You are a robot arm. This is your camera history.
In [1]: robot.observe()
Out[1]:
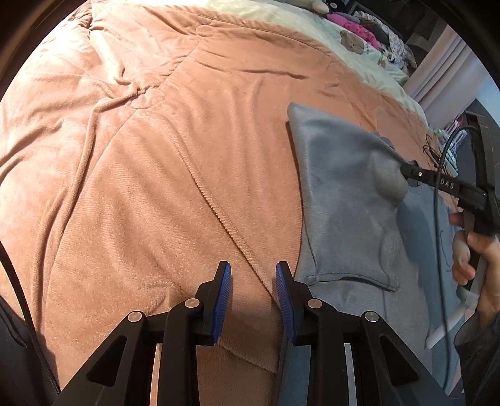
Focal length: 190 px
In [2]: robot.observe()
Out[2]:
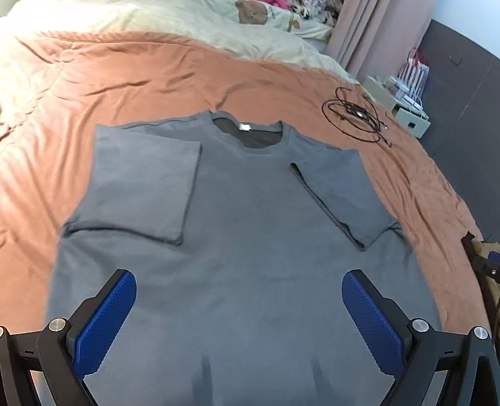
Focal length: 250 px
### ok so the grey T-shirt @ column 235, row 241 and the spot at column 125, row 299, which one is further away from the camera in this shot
the grey T-shirt @ column 235, row 241

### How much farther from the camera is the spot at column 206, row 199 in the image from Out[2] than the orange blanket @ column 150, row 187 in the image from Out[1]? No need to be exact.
20 cm

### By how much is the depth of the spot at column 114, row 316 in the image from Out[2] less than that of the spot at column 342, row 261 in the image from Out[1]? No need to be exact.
8 cm

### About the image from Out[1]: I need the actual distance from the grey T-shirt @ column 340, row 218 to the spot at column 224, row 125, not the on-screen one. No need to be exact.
16 cm

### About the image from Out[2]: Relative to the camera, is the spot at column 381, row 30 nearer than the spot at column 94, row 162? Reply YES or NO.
NO

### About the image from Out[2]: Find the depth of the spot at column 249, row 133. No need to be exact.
48 cm

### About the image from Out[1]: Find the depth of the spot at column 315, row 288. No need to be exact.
14 cm

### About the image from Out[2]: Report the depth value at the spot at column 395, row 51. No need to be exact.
126 cm

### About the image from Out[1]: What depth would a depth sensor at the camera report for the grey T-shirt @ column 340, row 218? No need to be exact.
17 cm

